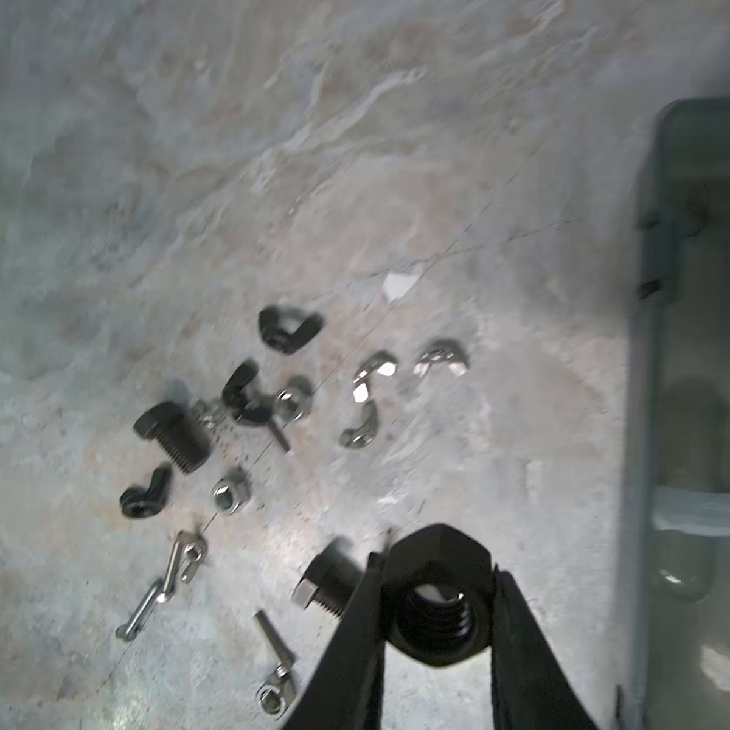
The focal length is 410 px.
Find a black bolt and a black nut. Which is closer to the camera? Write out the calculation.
Black bolt: pixel (164, 424), depth ≈ 24.0 cm
Black nut: pixel (440, 576), depth ≈ 8.4 cm
Compare the depths: 8.4 < 24.0
Closer to the camera: black nut
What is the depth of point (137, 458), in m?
0.260
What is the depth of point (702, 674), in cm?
18.9
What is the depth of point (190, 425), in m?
0.246
